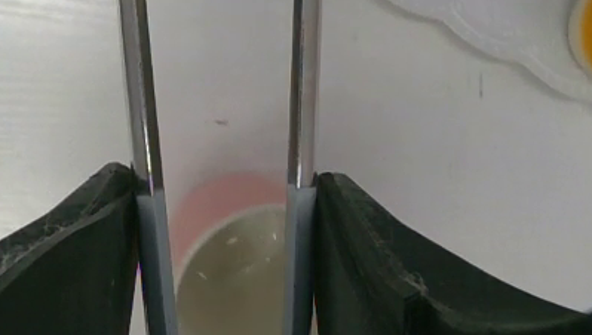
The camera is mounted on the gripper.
Now find how far the surface at (382,57) is from the surface at (214,243). [cm]
approx 16.4 centimeters
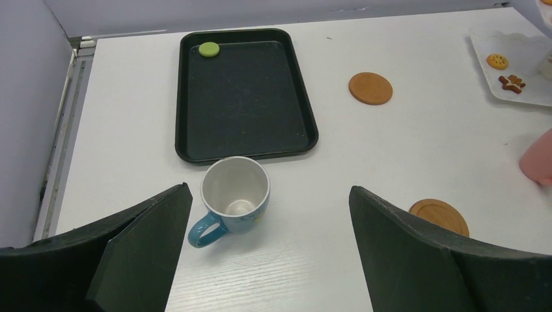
Now find how far the surface at (99,65) is from the surface at (367,86). [cm]
approx 55.9 centimeters
